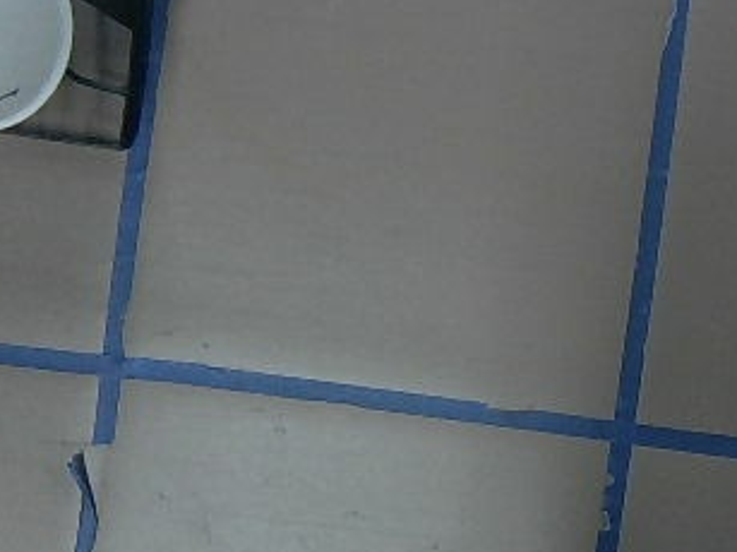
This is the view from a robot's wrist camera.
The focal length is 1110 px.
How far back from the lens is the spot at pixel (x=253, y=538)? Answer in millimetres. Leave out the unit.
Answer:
521
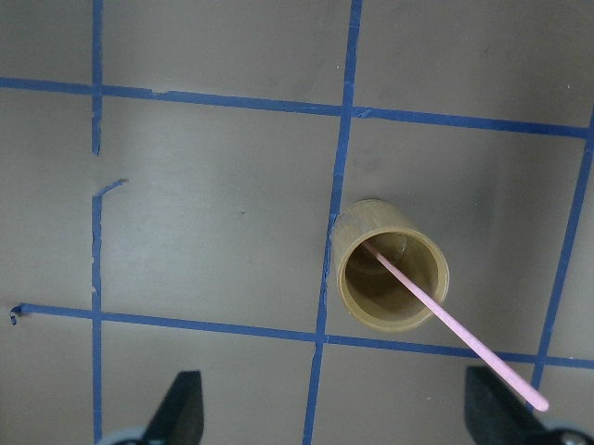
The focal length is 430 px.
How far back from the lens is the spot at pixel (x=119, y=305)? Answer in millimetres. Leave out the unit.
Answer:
465
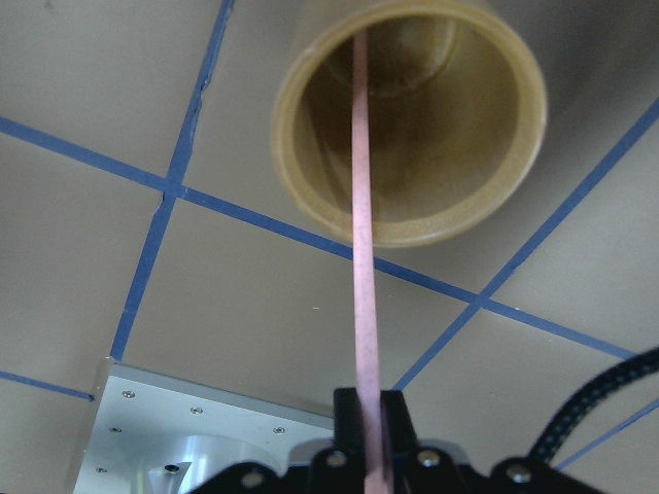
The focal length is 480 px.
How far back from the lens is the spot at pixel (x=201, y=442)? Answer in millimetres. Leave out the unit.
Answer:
450
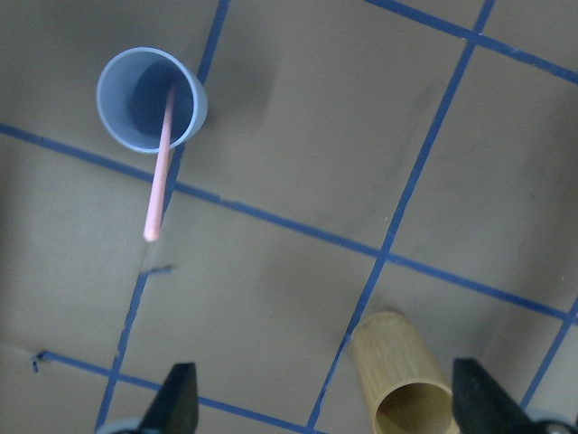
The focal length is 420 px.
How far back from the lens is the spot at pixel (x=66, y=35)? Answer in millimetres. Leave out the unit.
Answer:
412
